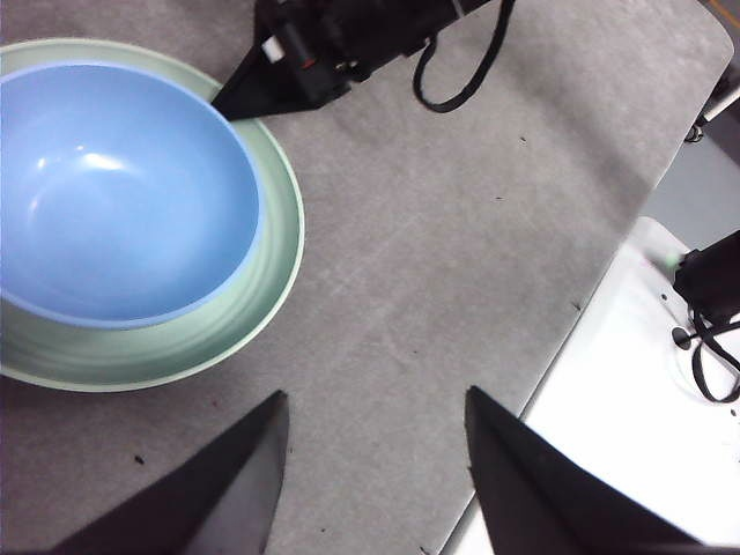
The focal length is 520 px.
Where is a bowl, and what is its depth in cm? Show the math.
Location: (117, 191)
Opposite edges: (131, 67), (131, 327)
Apparent size = 327 − 67 = 260 px
Actual size ≈ 13.0 cm
Depth = focal length × actual size / apparent size = 520 × 13.0 / 260 = 26.0 cm
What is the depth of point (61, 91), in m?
0.254
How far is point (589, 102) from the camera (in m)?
0.543
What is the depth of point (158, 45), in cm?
36.1
